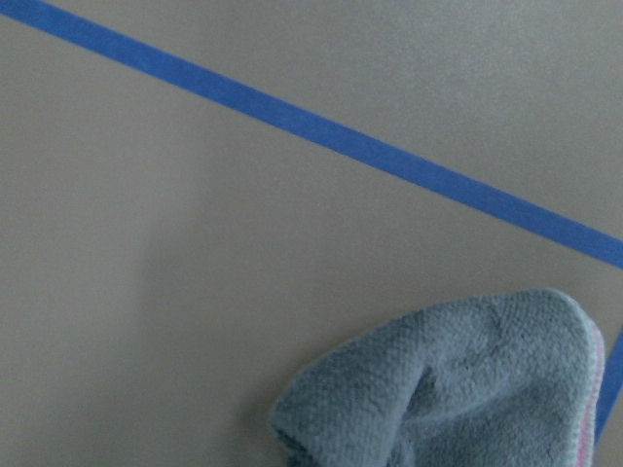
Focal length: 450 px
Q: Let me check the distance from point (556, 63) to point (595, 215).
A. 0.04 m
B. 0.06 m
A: B. 0.06 m
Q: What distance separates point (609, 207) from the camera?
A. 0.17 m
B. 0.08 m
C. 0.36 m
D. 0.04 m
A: A. 0.17 m
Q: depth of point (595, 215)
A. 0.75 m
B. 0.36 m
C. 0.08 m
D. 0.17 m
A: D. 0.17 m
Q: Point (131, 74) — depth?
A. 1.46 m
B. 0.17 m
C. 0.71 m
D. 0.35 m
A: B. 0.17 m
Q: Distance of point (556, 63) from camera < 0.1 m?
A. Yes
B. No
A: B. No
